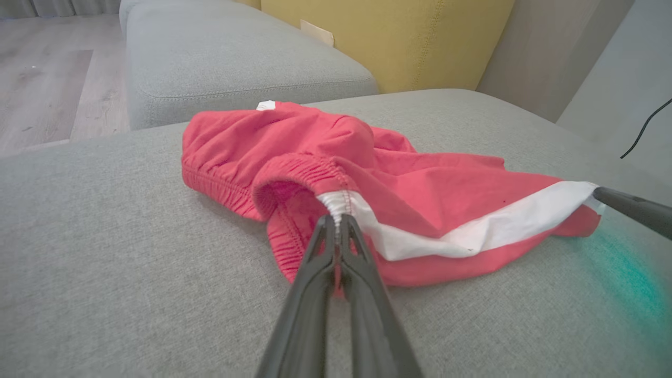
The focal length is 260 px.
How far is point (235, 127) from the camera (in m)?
0.18
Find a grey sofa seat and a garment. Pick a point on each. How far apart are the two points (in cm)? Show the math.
Grey sofa seat: at (145, 286), depth: about 14.5 cm
Garment: at (292, 163), depth: about 11.3 cm
Offset in the image plane: about 11.3 cm
Depth offset = 14.5 - 11.3 = 3.2 cm
Distance = sqrt(offset in the image plane^2 + depth offset^2) = sqrt(11.3^2 + 3.2^2) = 11.7 cm
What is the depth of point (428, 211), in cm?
18.1
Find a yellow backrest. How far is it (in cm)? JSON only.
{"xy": [421, 41], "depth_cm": 59.5}
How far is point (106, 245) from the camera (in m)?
0.16
